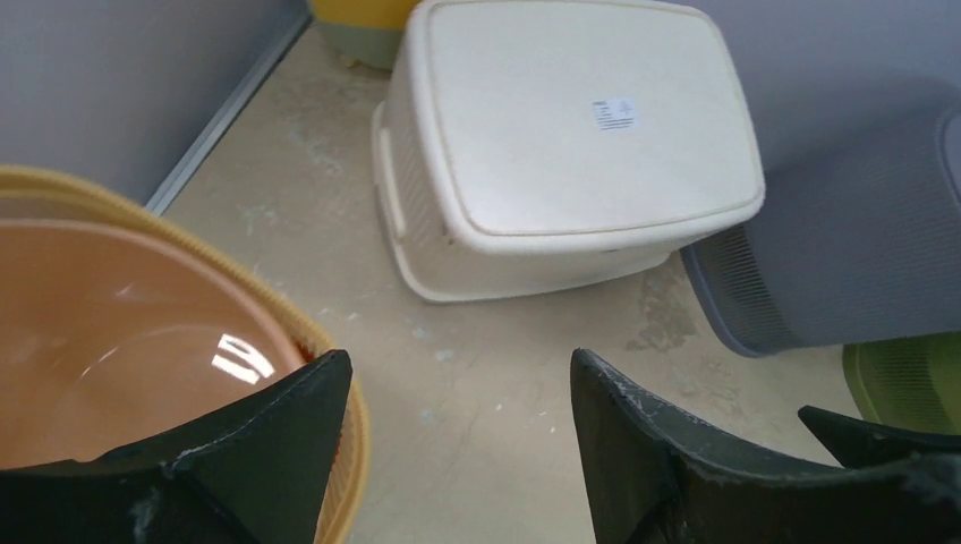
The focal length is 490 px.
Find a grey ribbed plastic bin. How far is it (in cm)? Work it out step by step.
Location: (835, 271)
Edges: (817, 154), (841, 342)
Size in pixels = sqrt((841 - 817)^2 + (342 - 154)^2) = 190 px
Real size ≈ 21.7 cm
Depth = focal length * real size / size in pixels = 490 * 21.7 / 190 = 56.0 cm
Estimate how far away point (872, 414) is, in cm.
70.9
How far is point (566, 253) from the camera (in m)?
0.413
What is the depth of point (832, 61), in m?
0.562
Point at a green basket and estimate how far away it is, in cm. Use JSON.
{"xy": [902, 373], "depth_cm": 66.3}
